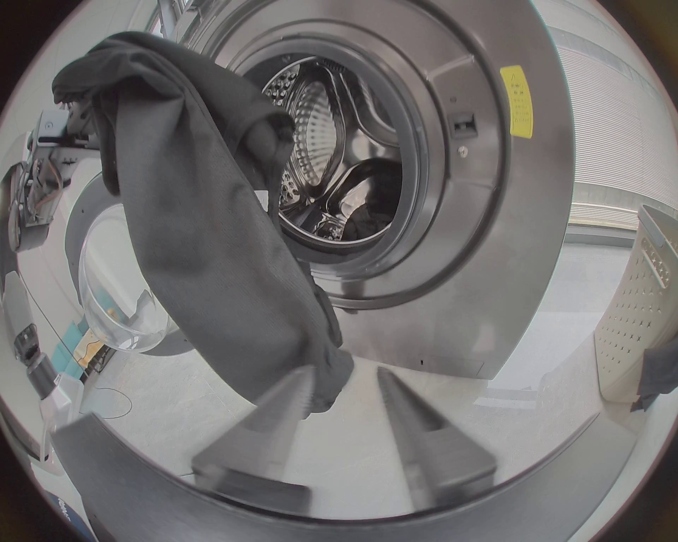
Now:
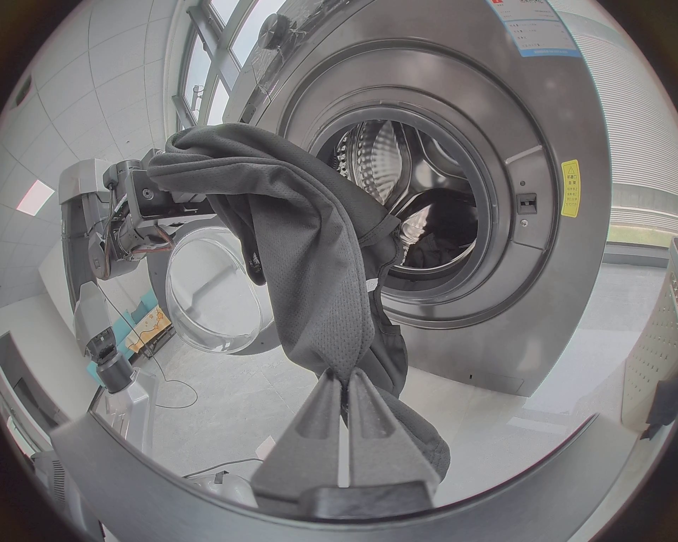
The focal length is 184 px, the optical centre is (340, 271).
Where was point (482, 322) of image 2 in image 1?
[424, 294]
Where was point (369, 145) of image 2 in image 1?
[305, 118]
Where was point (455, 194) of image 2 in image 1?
[393, 164]
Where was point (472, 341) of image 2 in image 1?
[416, 320]
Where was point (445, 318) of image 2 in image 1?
[380, 296]
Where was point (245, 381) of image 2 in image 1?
[187, 387]
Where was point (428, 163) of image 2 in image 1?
[365, 134]
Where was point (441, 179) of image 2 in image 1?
[380, 152]
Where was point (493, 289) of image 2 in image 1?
[433, 249]
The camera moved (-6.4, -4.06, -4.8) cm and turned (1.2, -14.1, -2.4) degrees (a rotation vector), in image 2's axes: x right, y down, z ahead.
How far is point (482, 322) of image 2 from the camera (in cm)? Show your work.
In image 1: (424, 294)
Lens distortion: too large to triangulate
Estimated depth ≈ 24.4 cm
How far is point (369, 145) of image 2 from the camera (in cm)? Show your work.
In image 1: (305, 118)
Lens distortion: too large to triangulate
Estimated depth ≈ 47.3 cm
